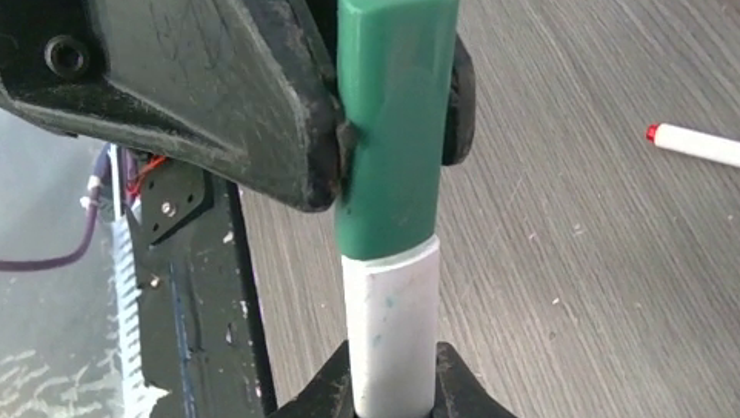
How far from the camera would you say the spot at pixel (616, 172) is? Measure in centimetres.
29.1
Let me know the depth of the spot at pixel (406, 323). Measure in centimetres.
9.1
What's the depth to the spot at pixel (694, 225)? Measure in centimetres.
26.1
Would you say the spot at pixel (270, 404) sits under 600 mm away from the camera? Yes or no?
Yes.
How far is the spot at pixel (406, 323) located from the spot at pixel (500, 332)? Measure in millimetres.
220
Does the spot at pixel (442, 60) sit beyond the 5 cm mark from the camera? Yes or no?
Yes.
